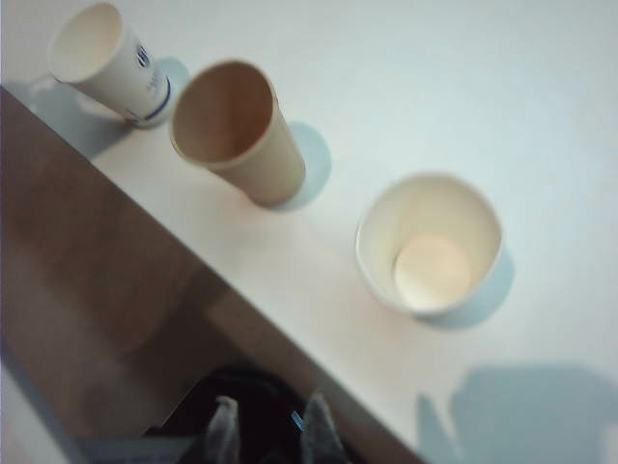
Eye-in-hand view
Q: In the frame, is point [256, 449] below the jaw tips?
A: Yes.
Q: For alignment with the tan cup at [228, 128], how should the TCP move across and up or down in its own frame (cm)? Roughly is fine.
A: You'd move 6 centimetres left and 3 centimetres down.
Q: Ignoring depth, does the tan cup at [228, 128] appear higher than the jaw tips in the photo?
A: Yes.
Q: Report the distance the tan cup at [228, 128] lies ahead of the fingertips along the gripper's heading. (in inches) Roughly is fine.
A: Roughly 10 inches ahead of the tips.
